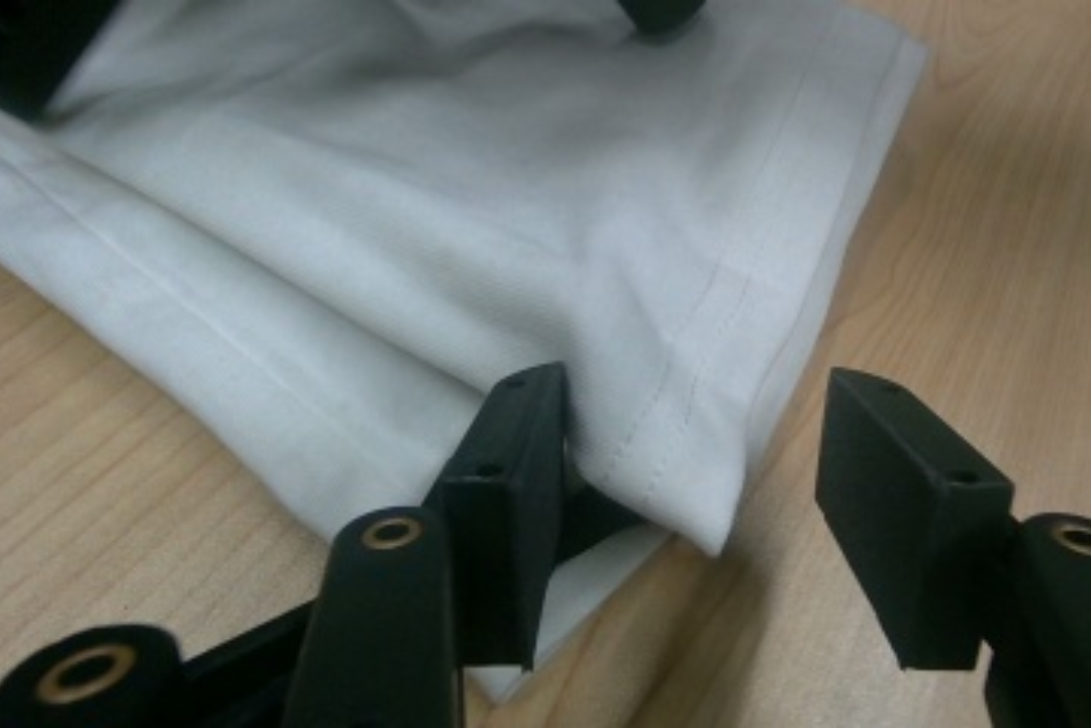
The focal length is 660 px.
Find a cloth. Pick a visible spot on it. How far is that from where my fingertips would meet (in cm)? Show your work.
Where the fingertips would meet: at (686, 408), depth ≈ 11.4 cm
Cloth: at (365, 204), depth ≈ 12.2 cm
Forward = object depth - fingertip depth = 12.2 - 11.4 = 0.8 cm
Right of the fingertips ≈ -5.9 cm
Down from the fingertips ≈ -3.7 cm
Total distance = sqrt(forward^2 + right^2 + down^2) = sqrt(0.8^2 + (-5.9)^2 + (-3.7)^2) = 7.0 cm
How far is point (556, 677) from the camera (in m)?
0.101
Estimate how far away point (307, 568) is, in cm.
10.4
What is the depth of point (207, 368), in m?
0.102
